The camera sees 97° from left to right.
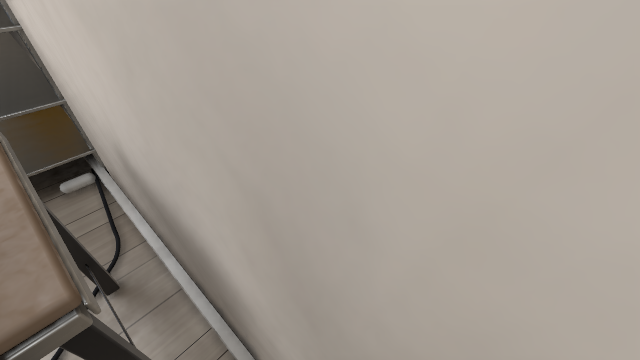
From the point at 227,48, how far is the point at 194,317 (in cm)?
121.8

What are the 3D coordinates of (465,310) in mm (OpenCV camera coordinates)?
(84, 75, 163)

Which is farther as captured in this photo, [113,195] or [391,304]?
[113,195]

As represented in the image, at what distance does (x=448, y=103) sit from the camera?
11.2 cm

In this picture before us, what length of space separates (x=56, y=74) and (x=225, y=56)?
121.0 cm

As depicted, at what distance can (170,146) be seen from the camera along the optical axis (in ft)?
1.402

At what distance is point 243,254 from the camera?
0.440 m

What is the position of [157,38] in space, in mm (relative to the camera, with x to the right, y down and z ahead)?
(-156, -136, 271)

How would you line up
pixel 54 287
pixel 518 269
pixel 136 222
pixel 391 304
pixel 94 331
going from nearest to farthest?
pixel 518 269
pixel 391 304
pixel 54 287
pixel 94 331
pixel 136 222

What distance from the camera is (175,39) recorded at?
0.809 feet

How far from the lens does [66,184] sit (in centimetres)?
146.0

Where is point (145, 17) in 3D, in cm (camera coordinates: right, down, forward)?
(-16.5, -15.3, 26.7)

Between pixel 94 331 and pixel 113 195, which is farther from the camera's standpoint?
pixel 113 195

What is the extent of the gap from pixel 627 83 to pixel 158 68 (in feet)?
1.178

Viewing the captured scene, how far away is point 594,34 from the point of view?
77 mm

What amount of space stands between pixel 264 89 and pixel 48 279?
47.8 centimetres

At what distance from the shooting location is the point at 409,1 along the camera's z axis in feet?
0.342

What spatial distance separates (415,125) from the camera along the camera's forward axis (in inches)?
5.00

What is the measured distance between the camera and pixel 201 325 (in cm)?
111.7

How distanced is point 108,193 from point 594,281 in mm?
1878

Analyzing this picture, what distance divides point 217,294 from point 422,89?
949 millimetres

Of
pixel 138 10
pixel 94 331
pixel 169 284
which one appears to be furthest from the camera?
pixel 169 284

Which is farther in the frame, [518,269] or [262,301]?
[262,301]
